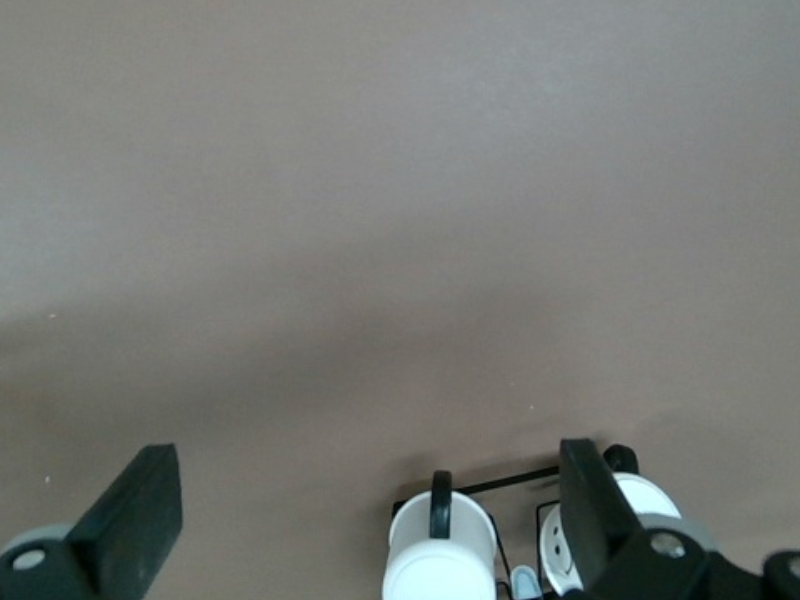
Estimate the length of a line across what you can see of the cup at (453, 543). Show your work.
True size: about 8.9 cm
Edge pixels: (390, 543), (495, 543)
Size in the image = 495 - 390 = 105 px
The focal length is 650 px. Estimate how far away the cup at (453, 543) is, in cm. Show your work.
Depth = focal length * true size / size in the image = 650 * 8.9 / 105 = 55.1 cm
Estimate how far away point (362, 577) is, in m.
0.651
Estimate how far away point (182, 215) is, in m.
0.615
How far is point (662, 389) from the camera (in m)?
0.613
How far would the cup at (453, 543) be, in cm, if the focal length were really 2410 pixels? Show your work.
Depth = focal length * true size / size in the image = 2410 * 8.9 / 105 = 204.3 cm
